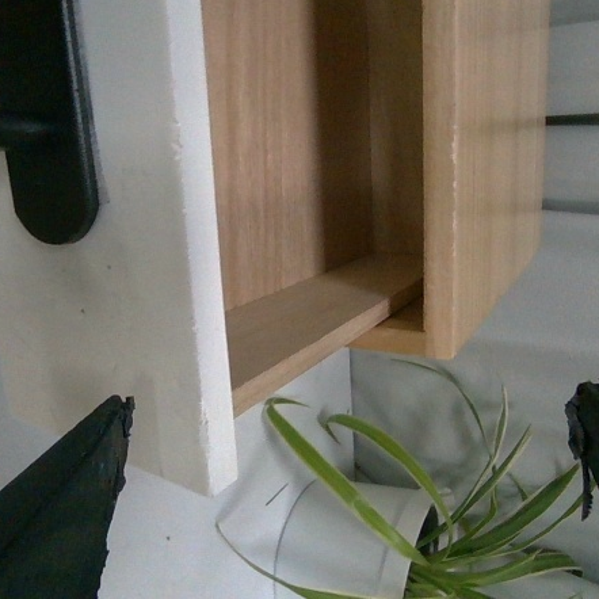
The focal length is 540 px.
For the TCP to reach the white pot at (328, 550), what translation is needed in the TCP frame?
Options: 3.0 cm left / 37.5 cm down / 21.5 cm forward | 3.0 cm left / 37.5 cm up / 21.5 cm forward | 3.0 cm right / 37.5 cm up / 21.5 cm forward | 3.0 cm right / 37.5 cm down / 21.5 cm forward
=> 3.0 cm right / 37.5 cm down / 21.5 cm forward
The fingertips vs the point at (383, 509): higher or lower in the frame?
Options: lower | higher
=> higher
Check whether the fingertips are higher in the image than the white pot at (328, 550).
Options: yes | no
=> yes
